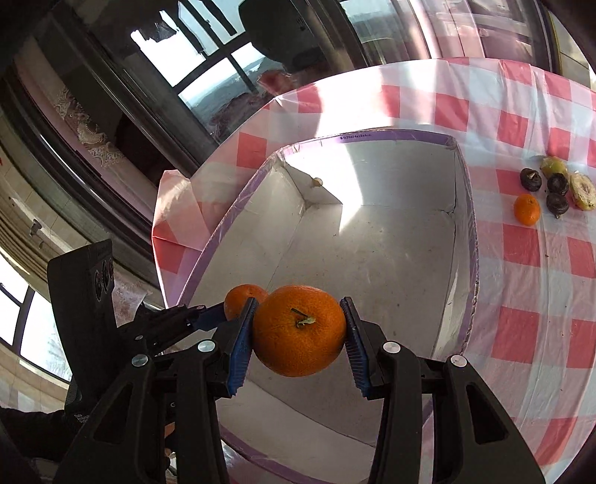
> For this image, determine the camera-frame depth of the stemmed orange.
88 mm
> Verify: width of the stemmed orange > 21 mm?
Yes
